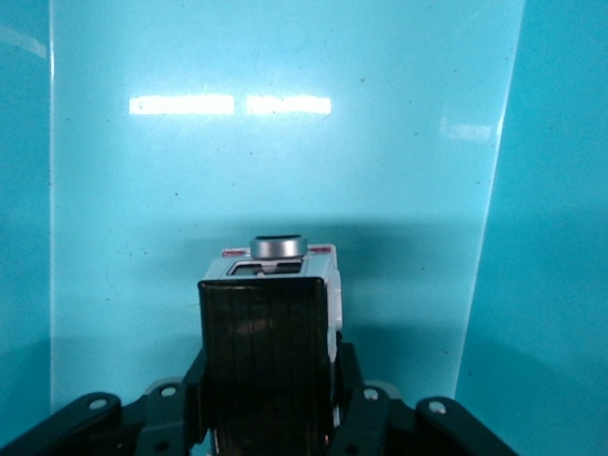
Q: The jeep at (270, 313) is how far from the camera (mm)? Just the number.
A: 122
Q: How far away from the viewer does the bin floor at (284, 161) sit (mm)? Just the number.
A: 172
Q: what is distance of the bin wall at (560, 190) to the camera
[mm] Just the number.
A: 141
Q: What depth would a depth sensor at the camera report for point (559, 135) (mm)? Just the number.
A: 144
